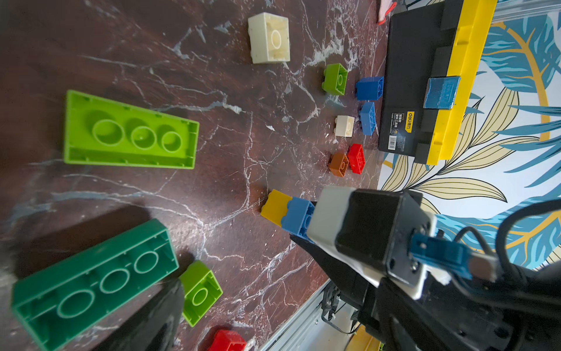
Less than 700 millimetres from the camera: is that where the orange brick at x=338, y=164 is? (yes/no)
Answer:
Yes
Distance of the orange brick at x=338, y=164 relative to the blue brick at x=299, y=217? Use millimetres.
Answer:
Close to 185 millimetres.
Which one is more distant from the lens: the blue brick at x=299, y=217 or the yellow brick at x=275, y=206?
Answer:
The yellow brick is the more distant one.
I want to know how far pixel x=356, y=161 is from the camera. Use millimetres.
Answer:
It's about 415 millimetres away.
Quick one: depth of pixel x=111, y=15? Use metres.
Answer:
0.105 metres or so.
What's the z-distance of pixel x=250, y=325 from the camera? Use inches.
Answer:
Maybe 10.3 inches.
